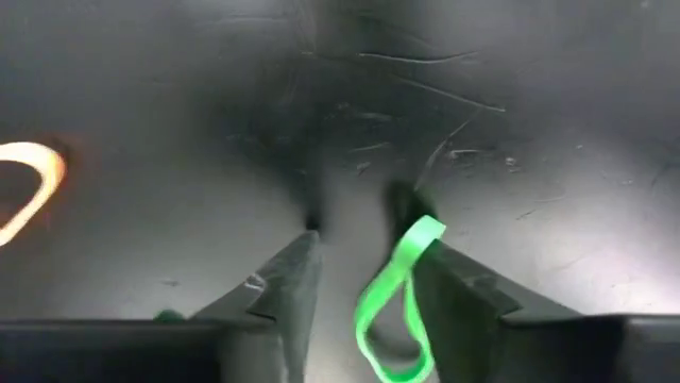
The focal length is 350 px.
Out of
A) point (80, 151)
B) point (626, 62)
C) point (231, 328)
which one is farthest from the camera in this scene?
point (80, 151)

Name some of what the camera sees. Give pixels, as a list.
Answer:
- green band (390, 303)

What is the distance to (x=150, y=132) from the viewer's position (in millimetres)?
101

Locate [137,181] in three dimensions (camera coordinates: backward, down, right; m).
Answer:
(-0.108, -0.003, -0.063)

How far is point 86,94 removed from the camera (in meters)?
0.097

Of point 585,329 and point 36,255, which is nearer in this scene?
point 585,329

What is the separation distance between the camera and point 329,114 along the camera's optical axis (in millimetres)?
94

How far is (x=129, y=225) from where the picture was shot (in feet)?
0.380

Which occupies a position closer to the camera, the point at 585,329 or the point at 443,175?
the point at 585,329

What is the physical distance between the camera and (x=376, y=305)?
0.389ft

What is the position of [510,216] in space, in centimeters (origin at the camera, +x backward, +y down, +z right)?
(-10.4, 0.8, 5.2)

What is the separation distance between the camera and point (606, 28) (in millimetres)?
81

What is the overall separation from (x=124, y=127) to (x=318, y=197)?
0.198ft

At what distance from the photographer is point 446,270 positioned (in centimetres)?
8.0

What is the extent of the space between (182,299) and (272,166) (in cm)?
6.7

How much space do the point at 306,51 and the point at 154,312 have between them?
113mm

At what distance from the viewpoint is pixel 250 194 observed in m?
0.107
